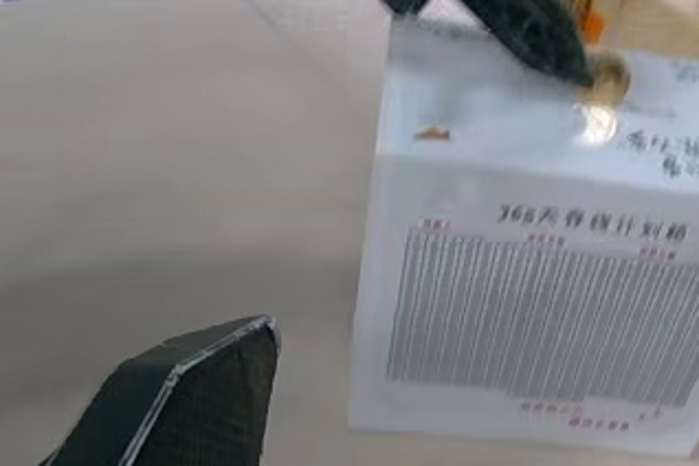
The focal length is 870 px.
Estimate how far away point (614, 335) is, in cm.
34.2
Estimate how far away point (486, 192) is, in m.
0.30
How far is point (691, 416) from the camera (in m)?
0.37
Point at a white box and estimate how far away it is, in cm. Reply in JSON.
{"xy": [572, 260], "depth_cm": 32.0}
